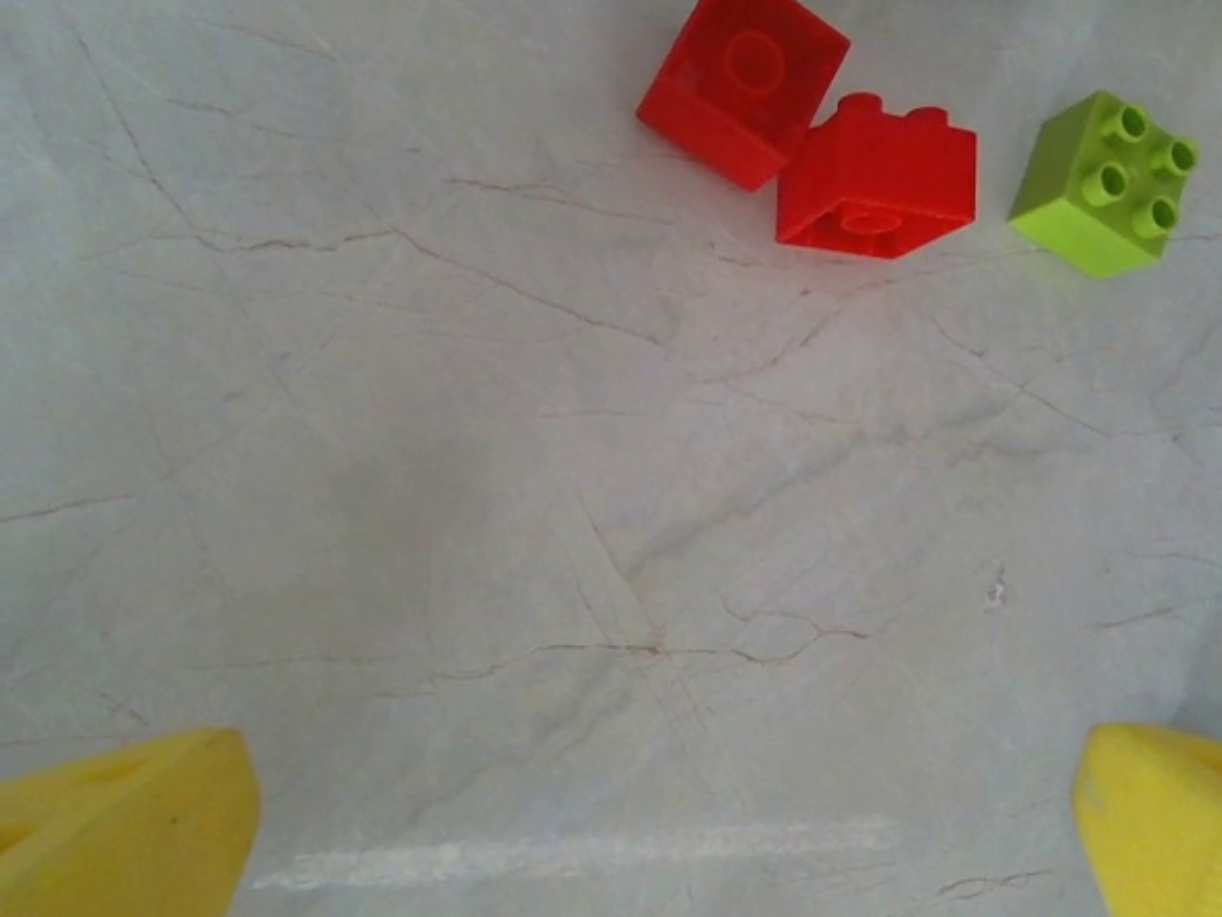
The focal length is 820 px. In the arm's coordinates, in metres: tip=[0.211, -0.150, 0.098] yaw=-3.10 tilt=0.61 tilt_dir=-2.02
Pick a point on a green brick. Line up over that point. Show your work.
Green brick: at (1108, 182)
Spot straight below the gripper: (535, 656)
Offset right in the picture ≈ 0.132 m
Offset up in the picture ≈ 0.109 m
Picture right, in the arm's axes = (cos(yaw), sin(yaw)) = (cos(-3.10), sin(-3.10)) = (-0.999, -0.042)
Picture up, in the arm's axes = (-sin(yaw), cos(yaw)) = (0.042, -0.999)
Move = offset right × picture right + offset up × picture up = 0.132 × (-0.999, -0.042) + 0.109 × (0.042, -0.999) = (-0.127, -0.114) m
Target = tip + move = (0.211, -0.150) + (-0.127, -0.114) = (0.084, -0.264) m
Length of the move = √((-0.127)² + (-0.114)²) = 0.171 m
Lined up already (within 0.02 m)? 0.171 ≥ 0.02, so no
